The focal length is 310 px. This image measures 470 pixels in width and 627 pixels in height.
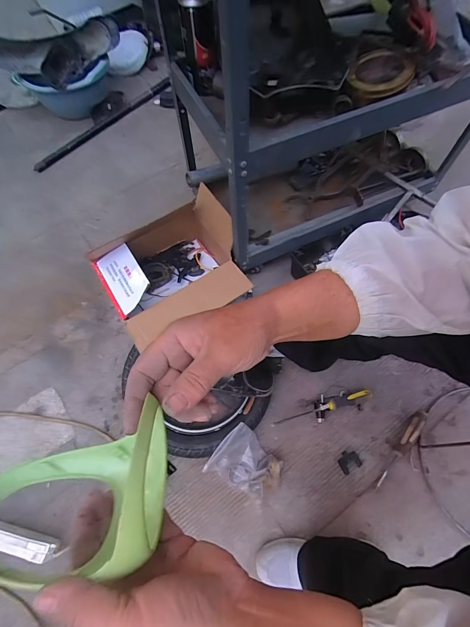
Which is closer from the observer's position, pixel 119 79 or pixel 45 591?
pixel 45 591

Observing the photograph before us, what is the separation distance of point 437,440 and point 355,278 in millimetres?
666

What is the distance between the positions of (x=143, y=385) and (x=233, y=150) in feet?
1.483

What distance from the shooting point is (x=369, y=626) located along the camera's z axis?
0.194m

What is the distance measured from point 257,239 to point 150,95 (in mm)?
907

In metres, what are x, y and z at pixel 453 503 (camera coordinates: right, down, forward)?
(0.472, 0.411, 0.670)

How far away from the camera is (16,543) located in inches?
24.76

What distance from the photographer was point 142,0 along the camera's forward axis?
1.316 metres

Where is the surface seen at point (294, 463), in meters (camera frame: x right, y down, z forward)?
(0.138, 0.347, 0.719)

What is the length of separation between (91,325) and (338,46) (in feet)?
2.937

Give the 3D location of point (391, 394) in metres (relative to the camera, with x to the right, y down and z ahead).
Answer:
(0.392, 0.203, 0.777)

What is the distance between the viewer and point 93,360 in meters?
0.852

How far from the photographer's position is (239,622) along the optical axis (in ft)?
0.602

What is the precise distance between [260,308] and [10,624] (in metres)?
0.867

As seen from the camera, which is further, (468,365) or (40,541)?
(40,541)

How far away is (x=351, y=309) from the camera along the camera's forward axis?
0.283m

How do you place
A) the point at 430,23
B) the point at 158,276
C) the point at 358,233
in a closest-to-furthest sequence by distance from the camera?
the point at 358,233 < the point at 430,23 < the point at 158,276

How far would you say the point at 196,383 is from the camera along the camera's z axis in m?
0.221

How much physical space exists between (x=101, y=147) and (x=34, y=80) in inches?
10.83

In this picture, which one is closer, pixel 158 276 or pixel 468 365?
pixel 468 365

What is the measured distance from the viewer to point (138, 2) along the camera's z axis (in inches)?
52.41

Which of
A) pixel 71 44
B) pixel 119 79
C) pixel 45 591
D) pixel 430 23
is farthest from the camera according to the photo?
pixel 119 79

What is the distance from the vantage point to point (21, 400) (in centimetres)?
81.1
